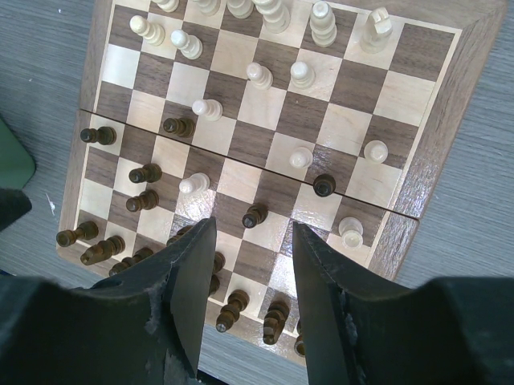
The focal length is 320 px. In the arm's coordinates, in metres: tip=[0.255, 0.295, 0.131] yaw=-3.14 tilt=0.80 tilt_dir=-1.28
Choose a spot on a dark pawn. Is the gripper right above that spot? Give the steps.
Dark pawn: pixel (256, 215)
Spot straight below the gripper: (287, 204)
Offset right in the image ~ -0.018 m
Offset up in the image ~ -0.006 m
Image right, in the arm's axes = (cos(yaw), sin(yaw)) = (cos(-3.14), sin(-3.14)) = (-1.000, -0.002)
Image up, in the arm's axes = (-sin(yaw), cos(yaw)) = (0.002, -1.000)
Move = offset right * image right + offset up * image up = -0.018 * (-1.000, -0.002) + (-0.006) * (0.002, -1.000) = (0.018, 0.006) m
Target = tip + move = (0.255, 0.295) + (0.018, 0.006) = (0.273, 0.301) m
Length of the move = sqrt(0.018**2 + 0.006**2) = 0.019 m
Lined up (within 0.02 m)? 0.019 < 0.02, so yes
